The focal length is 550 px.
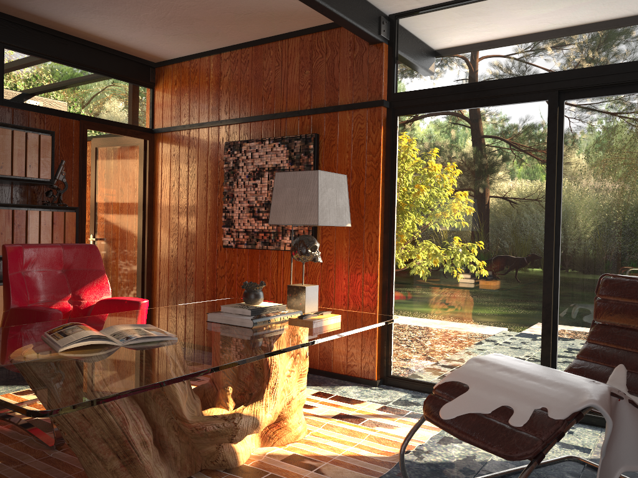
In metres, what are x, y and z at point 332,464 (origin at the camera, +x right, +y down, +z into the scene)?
(0.06, 1.03, 2.52)

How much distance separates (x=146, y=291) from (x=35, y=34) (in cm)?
229

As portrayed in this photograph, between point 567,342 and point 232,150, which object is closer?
point 567,342

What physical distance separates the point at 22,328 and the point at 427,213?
247 centimetres

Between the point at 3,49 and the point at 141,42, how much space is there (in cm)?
101

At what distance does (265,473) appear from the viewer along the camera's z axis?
2402mm

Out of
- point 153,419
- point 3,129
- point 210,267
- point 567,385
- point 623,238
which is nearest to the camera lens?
point 567,385

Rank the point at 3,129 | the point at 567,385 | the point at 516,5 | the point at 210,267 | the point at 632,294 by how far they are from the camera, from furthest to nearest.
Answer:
the point at 210,267
the point at 3,129
the point at 516,5
the point at 632,294
the point at 567,385

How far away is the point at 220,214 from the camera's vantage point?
4.64 meters

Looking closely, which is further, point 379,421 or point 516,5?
point 516,5

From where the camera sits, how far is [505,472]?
2437mm

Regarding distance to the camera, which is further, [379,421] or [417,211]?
[417,211]

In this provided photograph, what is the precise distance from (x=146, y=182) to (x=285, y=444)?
320 centimetres

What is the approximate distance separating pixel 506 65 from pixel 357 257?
5.16ft

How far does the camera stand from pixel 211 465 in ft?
7.89

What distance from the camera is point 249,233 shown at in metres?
4.38

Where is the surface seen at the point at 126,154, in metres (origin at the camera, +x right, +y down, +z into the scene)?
(-1.82, -0.79, 5.20)

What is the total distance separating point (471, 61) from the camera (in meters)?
3.52

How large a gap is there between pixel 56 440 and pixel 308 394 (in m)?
1.53

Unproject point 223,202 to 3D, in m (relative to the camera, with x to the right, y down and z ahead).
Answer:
(-0.78, -0.30, 4.55)

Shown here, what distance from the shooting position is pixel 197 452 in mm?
2352

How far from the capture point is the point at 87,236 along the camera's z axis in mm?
5696

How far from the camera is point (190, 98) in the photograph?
4.84m
